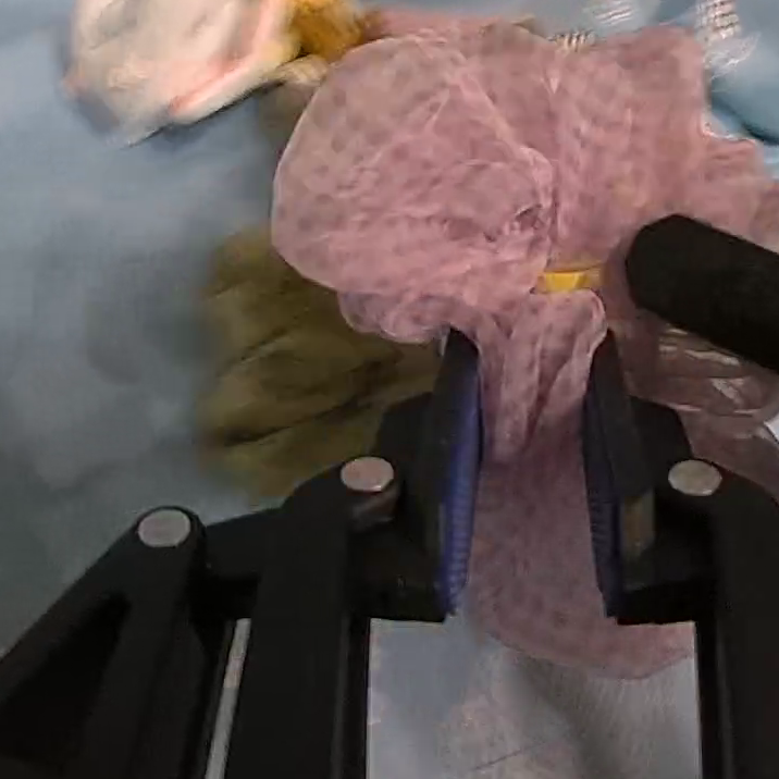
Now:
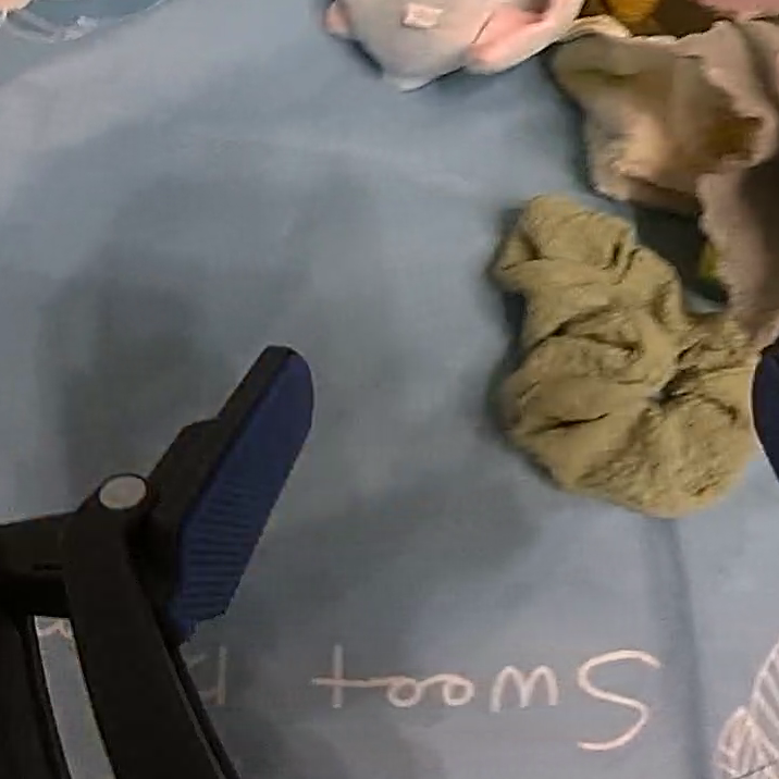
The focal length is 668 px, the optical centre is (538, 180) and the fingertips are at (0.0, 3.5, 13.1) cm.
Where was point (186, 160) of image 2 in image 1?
out of view
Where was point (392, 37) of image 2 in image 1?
[107, 98]
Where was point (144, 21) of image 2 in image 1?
out of view
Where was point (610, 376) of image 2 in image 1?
[288, 397]
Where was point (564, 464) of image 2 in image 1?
[253, 476]
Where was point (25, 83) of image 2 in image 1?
out of view
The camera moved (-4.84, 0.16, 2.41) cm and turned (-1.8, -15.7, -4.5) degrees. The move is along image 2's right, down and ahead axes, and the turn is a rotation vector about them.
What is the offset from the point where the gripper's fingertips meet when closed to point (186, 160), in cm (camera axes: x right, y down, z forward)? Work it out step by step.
In image 1: out of view, so can't triangulate
Depth by eye ≈ 21.5 cm
Right of the camera ≈ -12.6 cm
Down from the camera ≈ -0.7 cm
Offset = (right, down, depth) - fingertips = (-12.6, -0.7, 21.5) - (0.0, 3.5, 13.1) = (-12.6, -4.2, 8.4) cm
Would closing now pinch that exact spot? no
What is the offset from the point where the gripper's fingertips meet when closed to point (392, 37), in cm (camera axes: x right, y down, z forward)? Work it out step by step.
In image 1: (107, 98)
Lens distortion: too large to triangulate
Depth by eye ≈ 25.3 cm
Right of the camera ≈ -5.7 cm
Down from the camera ≈ -5.6 cm
Offset = (right, down, depth) - fingertips = (-5.7, -5.6, 25.3) - (0.0, 3.5, 13.1) = (-5.7, -9.1, 12.2) cm
Would closing now pinch that exact spot? no
